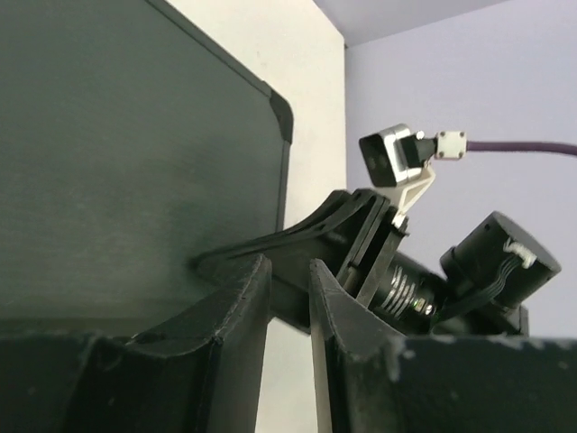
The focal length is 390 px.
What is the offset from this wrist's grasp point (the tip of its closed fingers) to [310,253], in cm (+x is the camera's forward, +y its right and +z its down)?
(10.3, 1.5, 0.5)

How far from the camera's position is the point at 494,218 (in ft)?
0.838

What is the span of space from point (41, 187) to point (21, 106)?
0.115ft

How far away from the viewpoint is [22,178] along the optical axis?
0.170 meters

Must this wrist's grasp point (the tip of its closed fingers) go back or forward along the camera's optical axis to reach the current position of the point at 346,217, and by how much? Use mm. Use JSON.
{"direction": "forward", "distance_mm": 101}

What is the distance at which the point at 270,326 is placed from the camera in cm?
49.1

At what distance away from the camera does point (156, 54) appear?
237mm

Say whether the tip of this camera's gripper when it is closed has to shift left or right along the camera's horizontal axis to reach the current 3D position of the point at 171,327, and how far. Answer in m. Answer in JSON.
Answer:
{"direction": "left", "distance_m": 0.024}

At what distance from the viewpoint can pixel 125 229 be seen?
21.1cm

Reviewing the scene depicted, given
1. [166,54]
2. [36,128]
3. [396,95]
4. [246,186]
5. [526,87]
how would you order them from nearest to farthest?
[36,128], [166,54], [246,186], [526,87], [396,95]

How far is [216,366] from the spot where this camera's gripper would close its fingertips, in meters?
0.084

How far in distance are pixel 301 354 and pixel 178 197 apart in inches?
14.87

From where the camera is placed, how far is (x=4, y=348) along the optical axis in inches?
1.31

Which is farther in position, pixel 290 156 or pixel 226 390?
pixel 290 156

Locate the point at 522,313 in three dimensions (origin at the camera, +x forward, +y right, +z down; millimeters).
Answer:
(266, 165, 68)

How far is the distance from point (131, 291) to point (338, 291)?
0.148 m

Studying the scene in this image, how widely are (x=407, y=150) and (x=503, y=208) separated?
43.9 centimetres

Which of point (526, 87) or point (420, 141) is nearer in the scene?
point (420, 141)

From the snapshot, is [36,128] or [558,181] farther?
[558,181]

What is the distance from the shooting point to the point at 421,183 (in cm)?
27.9

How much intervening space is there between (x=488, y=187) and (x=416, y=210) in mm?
124

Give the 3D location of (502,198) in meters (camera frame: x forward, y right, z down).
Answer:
(0.622, 0.351, -0.030)

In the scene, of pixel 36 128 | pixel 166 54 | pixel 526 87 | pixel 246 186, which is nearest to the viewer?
pixel 36 128

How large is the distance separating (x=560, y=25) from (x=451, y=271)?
1.896 feet

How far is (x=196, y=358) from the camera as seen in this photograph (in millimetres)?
56

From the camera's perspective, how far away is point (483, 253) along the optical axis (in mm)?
253

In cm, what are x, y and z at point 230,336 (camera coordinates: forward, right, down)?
(7.9, -1.2, 2.4)
